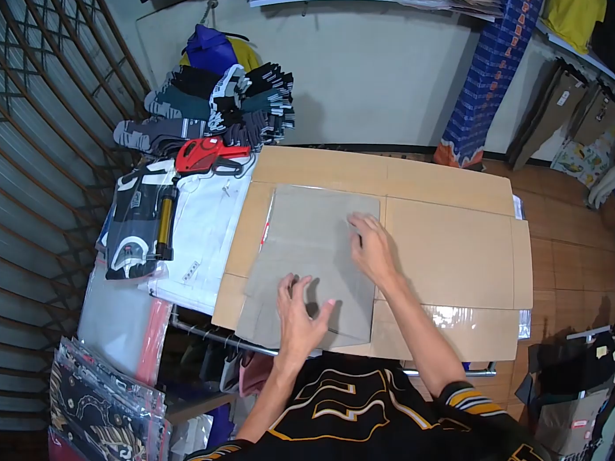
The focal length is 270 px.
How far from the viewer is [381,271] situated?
482mm

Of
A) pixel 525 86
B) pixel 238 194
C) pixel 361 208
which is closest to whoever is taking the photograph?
pixel 361 208

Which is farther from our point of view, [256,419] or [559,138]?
[559,138]

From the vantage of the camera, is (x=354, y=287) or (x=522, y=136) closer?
(x=354, y=287)

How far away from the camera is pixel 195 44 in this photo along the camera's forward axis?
0.972 meters

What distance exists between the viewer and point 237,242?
0.644 metres

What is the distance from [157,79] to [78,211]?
1047 mm

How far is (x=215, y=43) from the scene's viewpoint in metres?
1.014

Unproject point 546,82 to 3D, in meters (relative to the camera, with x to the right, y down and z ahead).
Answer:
(1.446, -0.894, 0.953)

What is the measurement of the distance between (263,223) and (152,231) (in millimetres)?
347

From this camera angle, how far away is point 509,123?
53.34 inches

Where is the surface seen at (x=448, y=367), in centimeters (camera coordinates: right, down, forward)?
(24.0, 23.6, 37.5)

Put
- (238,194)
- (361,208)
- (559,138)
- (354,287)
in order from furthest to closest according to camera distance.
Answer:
(559,138) → (238,194) → (361,208) → (354,287)

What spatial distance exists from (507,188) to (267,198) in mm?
670

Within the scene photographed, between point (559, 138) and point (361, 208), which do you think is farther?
point (559, 138)

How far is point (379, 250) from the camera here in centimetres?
49.1

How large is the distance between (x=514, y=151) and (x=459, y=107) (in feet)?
2.530

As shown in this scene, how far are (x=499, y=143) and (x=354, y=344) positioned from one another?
1.808 meters

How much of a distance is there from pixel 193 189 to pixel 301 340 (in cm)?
53.2

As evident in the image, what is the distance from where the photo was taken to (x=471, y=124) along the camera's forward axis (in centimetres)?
125.8

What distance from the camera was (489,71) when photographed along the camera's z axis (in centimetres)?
97.6

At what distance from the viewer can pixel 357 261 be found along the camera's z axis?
0.514 metres

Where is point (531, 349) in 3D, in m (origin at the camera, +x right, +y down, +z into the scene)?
(1.428, 0.779, 1.157)
